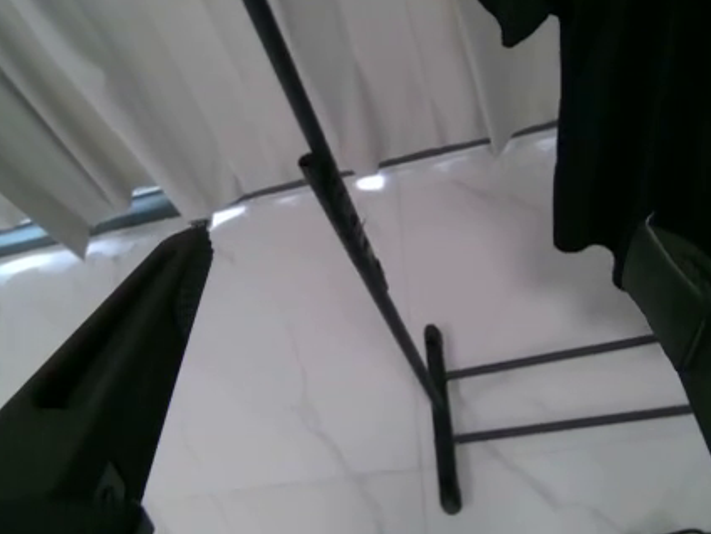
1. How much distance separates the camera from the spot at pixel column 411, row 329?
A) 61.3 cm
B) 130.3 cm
B
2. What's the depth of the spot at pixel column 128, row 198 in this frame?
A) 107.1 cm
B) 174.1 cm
B
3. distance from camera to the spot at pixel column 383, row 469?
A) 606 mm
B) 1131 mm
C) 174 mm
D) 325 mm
B
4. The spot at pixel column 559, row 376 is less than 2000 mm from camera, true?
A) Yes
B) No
A
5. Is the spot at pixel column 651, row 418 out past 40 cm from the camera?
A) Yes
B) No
A
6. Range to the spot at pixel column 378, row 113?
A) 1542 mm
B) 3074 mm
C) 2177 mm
A
